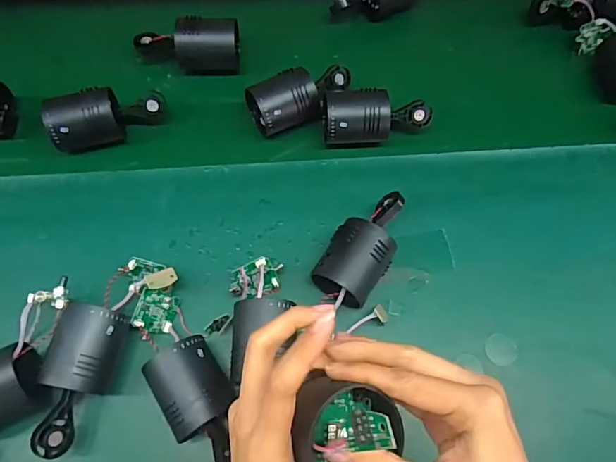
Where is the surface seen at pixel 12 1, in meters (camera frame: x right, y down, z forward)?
(-0.577, -0.449, 0.888)

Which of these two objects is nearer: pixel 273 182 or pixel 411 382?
pixel 411 382

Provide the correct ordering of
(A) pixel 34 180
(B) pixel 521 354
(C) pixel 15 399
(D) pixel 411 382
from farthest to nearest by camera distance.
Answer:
(A) pixel 34 180
(B) pixel 521 354
(C) pixel 15 399
(D) pixel 411 382

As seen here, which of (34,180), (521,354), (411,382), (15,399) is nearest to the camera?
(411,382)

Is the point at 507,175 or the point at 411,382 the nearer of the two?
the point at 411,382

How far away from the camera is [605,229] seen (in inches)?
18.35

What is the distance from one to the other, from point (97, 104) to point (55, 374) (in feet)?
0.865

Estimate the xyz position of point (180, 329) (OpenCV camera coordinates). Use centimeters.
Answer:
(-11.7, 9.0, 41.7)

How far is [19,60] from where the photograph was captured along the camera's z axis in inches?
37.06

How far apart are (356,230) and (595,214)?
0.876 ft

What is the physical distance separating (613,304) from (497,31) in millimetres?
467

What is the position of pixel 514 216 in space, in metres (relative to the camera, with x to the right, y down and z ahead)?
(0.213, -0.015, 0.471)

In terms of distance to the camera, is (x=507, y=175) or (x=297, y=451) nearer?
(x=297, y=451)

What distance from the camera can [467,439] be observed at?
21.6 cm

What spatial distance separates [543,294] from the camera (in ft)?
1.450

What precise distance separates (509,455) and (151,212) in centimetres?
38.7

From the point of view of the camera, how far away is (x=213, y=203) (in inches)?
18.40

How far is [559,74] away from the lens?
1.845 feet

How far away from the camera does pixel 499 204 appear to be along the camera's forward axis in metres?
0.475

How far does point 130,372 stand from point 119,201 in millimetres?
177

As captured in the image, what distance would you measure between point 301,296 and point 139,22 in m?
0.892

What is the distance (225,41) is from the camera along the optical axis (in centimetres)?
50.7

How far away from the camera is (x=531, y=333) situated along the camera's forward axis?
1.402ft
